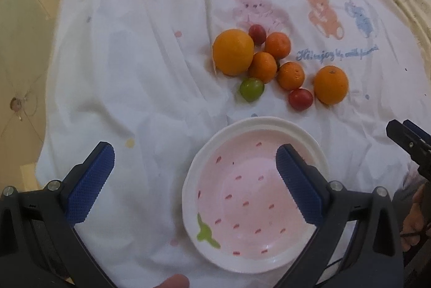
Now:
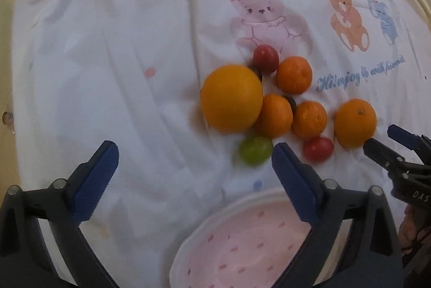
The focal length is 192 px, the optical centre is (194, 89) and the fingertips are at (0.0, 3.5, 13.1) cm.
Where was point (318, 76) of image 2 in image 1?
[298, 50]
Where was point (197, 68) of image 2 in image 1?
[209, 35]
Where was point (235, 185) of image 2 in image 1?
[237, 115]
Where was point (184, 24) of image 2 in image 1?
[202, 9]
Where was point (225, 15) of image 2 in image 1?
[229, 6]
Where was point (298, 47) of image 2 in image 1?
[281, 30]
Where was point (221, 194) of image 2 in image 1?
[226, 120]
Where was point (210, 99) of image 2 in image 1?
[219, 48]
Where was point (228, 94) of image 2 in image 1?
[231, 44]
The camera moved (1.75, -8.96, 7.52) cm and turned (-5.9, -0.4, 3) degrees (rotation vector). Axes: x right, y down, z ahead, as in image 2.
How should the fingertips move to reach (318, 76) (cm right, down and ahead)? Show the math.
Same point in image 1: (298, 50)
Lens distortion: too large to triangulate
Depth by eye ≈ 20.5 cm
Right of the camera ≈ 15.6 cm
Down from the camera ≈ -1.7 cm
Offset = (right, down, depth) - fingertips = (15.6, -1.7, 20.5) - (0.0, 3.5, 13.1) = (15.6, -5.2, 7.4) cm
Between the fingers? no
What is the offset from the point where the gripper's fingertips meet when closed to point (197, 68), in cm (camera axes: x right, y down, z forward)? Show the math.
Same point in image 1: (209, 35)
Lens distortion: small
With the camera's turn undone = (209, 35) rotated by (5.9, 0.4, -3) degrees = (207, 12)
Parallax in y = 12 - 68 = -56 px
Pixels from centre = 12 - 89 = -77 px
Depth = (focal length * move down - pixels from centre * move ahead) / parallax = (192 * (-8.96) - (-77) * 7.52) / (-56) = (-1720.32 - (-579.04)) / (-56) = -1141.28 / (-56) = 20.4 cm
Right of the camera = (x - centre x) * depth / focal length = (197 - 194) * 20.4 / 192 = 0.3 cm
Down from the camera = (y - centre y) * depth / focal length = (68 - 89) * 20.4 / 192 = -2.2 cm
Offset = (right, down, depth) - fingertips = (0.3, -2.2, 20.4) - (0.0, 3.5, 13.1) = (0.3, -5.7, 7.3) cm
Between the fingers? no
